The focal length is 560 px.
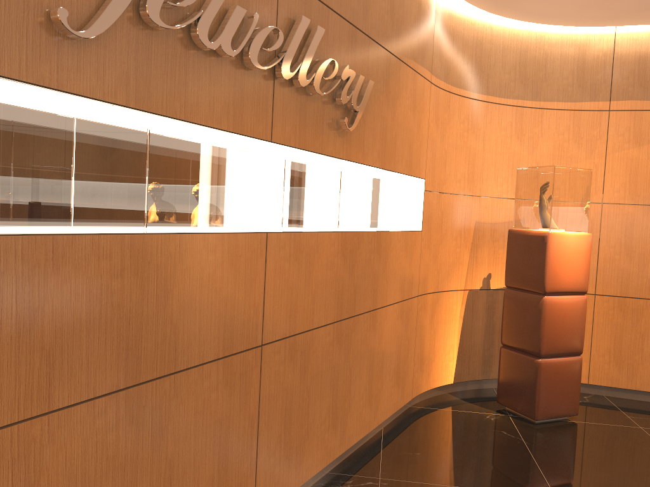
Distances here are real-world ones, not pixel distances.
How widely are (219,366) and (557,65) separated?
4325 millimetres

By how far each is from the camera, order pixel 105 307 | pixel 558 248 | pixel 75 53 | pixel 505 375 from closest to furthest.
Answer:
pixel 75 53, pixel 105 307, pixel 558 248, pixel 505 375

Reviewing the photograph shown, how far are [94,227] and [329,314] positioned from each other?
1.64 meters

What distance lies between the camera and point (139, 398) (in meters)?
1.92

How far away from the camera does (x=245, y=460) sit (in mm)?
2508

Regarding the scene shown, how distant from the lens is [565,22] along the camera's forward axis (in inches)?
193

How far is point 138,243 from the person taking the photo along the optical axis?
6.13 ft

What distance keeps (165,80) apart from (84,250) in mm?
647

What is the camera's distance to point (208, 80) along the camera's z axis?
6.93ft

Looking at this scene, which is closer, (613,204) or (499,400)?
(499,400)

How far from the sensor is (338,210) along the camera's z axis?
3.14 metres

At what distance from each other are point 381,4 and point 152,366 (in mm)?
2569

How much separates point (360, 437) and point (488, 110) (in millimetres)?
3024

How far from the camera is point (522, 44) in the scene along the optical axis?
5.04 m

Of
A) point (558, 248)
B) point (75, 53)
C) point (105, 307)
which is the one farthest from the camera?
point (558, 248)

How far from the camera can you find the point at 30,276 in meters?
1.54

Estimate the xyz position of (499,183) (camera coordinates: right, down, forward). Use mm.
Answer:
(1574, -540, 5066)

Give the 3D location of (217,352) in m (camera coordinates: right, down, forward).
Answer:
(-0.43, 0.44, 2.27)

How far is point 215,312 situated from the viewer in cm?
225

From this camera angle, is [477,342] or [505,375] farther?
[477,342]

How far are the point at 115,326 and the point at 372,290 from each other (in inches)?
81.1

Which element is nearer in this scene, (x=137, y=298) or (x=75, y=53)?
(x=75, y=53)

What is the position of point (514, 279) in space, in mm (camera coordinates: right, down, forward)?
(1532, 290, 4552)
